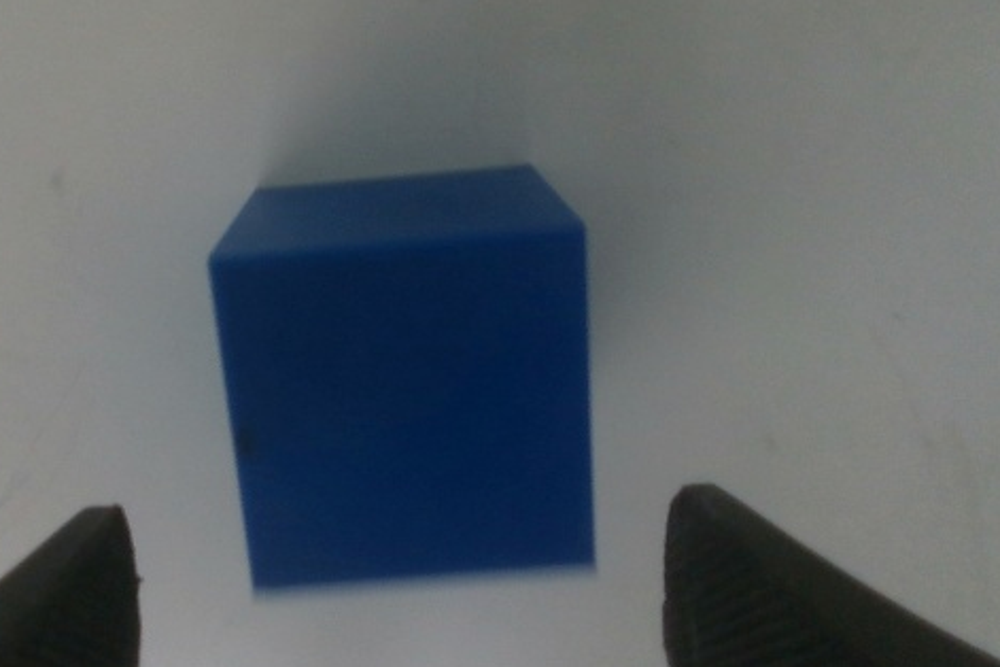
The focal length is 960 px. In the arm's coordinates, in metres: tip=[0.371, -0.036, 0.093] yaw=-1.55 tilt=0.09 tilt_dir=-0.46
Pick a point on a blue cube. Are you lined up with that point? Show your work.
Blue cube: pixel (398, 283)
Where the gripper would land: (397, 508)
Gap right in the image ≈ 0.001 m
Gap up in the image ≈ 0.032 m
Image right, in the arm's axes = (cos(yaw), sin(yaw)) = (cos(-1.55), sin(-1.55)) = (0.021, -1.000)
Image up, in the arm's axes = (-sin(yaw), cos(yaw)) = (1.000, 0.021)
Move = gap right × image right + gap up × image up = 0.001 × (0.021, -1.000) + 0.032 × (1.000, 0.021) = (0.032, 0.000) m
Goal = tip + move = (0.371, -0.036) + (0.032, 0.000) = (0.403, -0.036) m
Length of the move = √(0.032² + 0.000²) = 0.032 m
Lined up (within 0.02 m)? 0.032 ≥ 0.02, so no
